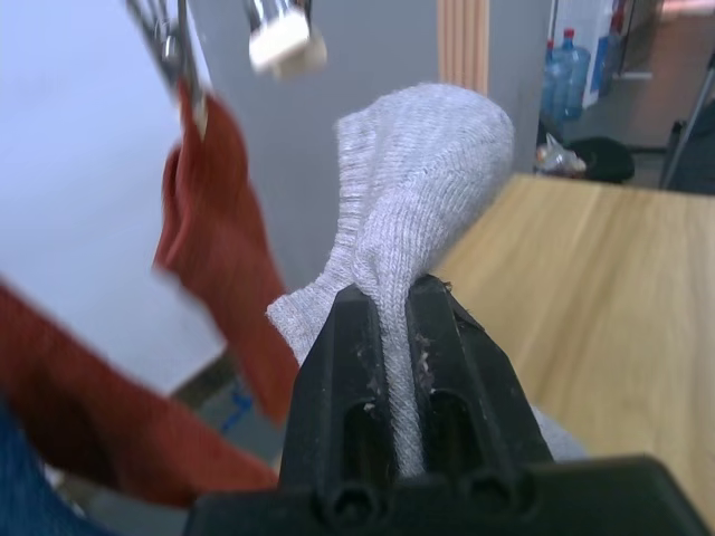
Operator: Need depth of the sock at (x=420, y=201) from the camera. Reply in plain English.
Robot: About 98mm from the camera.
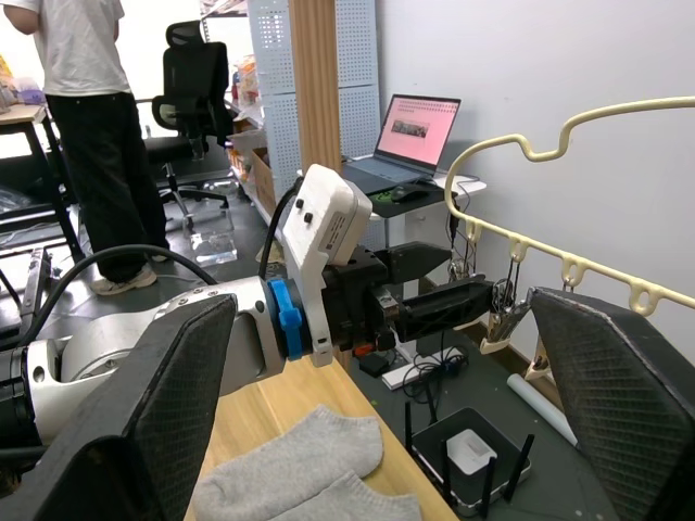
Operator: Need depth of the open laptop at (x=412, y=135) from the camera. Reply in plain English.
Robot: About 1449mm from the camera.
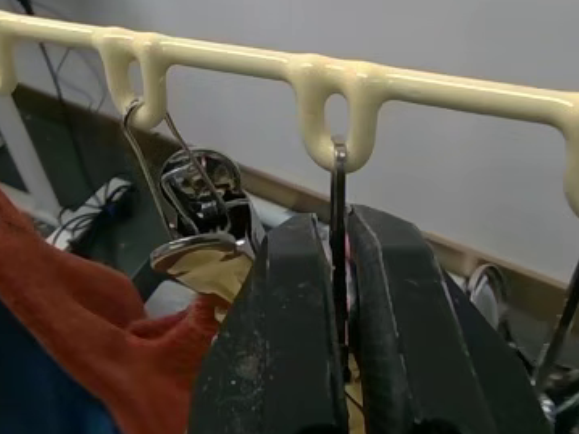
Operator: Need depth of the surface at (x=104, y=194) from the camera. Reply in plain English.
Robot: About 1341mm from the camera.
